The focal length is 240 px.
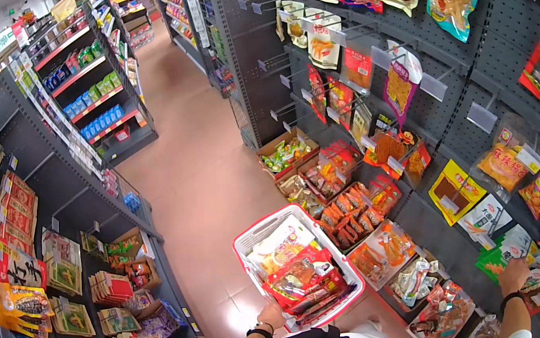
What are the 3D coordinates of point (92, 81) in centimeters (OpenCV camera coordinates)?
(-146.6, -66.7, 148.1)

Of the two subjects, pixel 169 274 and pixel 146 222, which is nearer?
pixel 169 274

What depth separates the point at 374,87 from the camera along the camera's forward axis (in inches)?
32.26

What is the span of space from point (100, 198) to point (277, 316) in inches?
43.61

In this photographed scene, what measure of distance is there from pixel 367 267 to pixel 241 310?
797 mm

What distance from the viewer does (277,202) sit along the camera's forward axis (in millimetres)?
1765

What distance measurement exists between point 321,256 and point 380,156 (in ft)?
1.591

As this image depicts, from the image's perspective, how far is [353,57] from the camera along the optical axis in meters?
0.663

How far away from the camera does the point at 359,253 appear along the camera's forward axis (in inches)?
47.23

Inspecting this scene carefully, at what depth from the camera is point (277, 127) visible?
161.1 centimetres

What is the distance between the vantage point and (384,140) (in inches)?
34.82

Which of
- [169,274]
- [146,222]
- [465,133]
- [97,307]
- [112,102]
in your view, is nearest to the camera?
[465,133]

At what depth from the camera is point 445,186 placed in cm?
72.6

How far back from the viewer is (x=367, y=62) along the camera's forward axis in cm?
64.0

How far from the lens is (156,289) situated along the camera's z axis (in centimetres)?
122.3

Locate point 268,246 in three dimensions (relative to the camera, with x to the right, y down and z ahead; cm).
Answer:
(-0.9, 29.5, 89.1)

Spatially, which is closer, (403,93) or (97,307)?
(403,93)

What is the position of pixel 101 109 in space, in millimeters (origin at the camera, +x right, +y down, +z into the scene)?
(-1498, -477, 1706)

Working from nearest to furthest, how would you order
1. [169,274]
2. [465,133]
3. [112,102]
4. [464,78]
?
[464,78]
[465,133]
[169,274]
[112,102]

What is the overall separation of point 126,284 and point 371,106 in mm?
1457

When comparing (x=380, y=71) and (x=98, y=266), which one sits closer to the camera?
(x=380, y=71)

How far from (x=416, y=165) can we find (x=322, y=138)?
694mm

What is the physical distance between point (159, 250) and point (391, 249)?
4.728 ft
